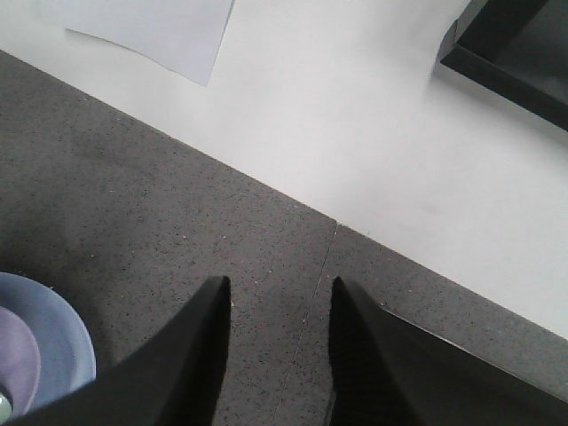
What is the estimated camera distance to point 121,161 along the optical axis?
58.5 cm

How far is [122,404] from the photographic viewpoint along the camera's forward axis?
0.201 feet

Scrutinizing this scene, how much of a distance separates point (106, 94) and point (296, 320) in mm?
404

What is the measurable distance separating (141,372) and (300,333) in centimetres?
47.7

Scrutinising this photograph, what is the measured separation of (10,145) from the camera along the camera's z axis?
54.9cm

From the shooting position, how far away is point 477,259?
23.99 inches

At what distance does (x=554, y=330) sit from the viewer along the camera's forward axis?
2.140ft

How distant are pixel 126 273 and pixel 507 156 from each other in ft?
1.46

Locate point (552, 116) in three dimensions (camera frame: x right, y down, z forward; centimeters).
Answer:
(22.2, -7.3, 37.9)

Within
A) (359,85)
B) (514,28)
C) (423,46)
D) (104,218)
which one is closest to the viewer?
(514,28)

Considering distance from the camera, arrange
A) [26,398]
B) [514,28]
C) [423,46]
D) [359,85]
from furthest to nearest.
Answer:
[359,85] > [423,46] > [26,398] > [514,28]

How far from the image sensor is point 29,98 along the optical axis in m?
0.60

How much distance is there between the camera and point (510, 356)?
60.7 centimetres

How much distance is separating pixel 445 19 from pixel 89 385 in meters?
0.44

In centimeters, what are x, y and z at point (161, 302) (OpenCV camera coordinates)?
(-14.3, 11.2, 49.5)

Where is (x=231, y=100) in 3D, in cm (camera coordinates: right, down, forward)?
(-7.4, -12.9, 55.8)

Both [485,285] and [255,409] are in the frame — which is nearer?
[255,409]

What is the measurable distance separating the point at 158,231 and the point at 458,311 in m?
0.42

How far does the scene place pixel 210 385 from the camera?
9.0 centimetres

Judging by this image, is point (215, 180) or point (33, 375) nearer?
point (33, 375)

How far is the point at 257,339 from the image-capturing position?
1.665ft

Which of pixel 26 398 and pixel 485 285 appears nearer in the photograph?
pixel 26 398

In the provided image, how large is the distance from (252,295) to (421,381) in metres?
0.48
